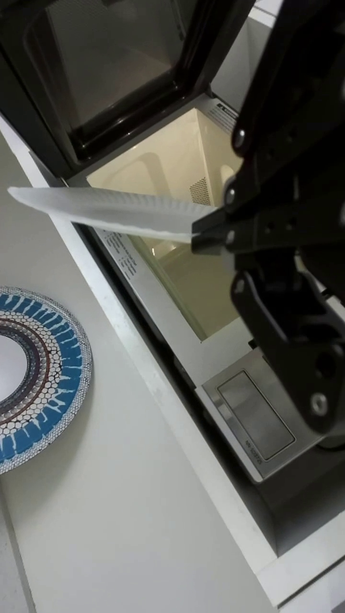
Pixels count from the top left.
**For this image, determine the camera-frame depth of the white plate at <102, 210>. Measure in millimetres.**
176 mm

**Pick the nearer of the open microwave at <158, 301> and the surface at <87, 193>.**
the surface at <87, 193>

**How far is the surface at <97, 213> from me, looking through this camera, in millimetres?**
174 mm

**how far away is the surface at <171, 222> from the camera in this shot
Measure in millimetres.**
176 mm

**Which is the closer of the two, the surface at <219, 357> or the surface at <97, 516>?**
the surface at <219, 357>

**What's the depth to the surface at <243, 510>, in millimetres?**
248 mm

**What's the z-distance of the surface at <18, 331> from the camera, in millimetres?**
759 mm

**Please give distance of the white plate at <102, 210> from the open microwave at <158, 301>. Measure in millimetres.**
226 mm

